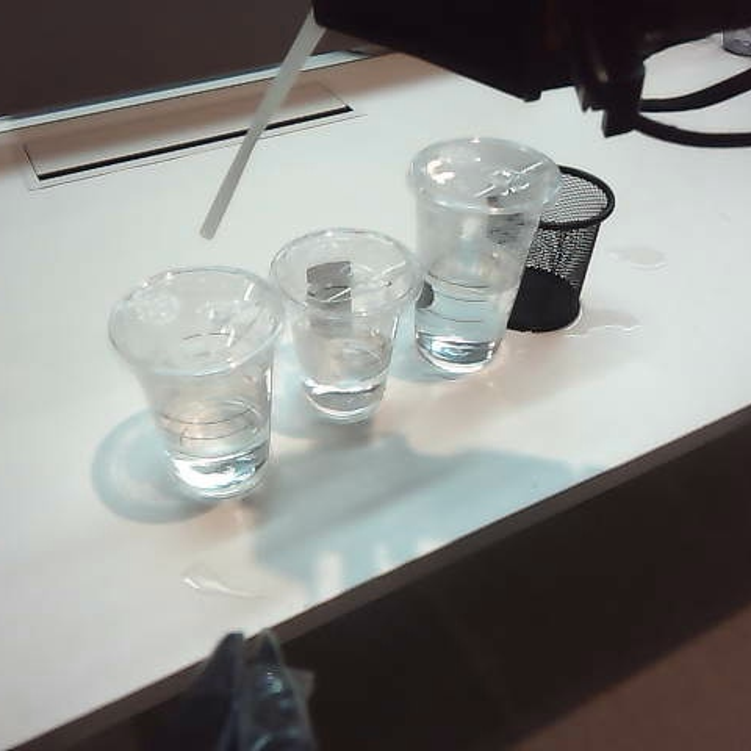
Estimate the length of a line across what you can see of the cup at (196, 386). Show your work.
Actual span ≈ 14.2 cm
Opposite edges: (196, 268), (196, 495)
Span in the image = 495 - 268 = 227 px
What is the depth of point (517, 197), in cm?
43.1
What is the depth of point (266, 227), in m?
0.678
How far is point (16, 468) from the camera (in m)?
0.469
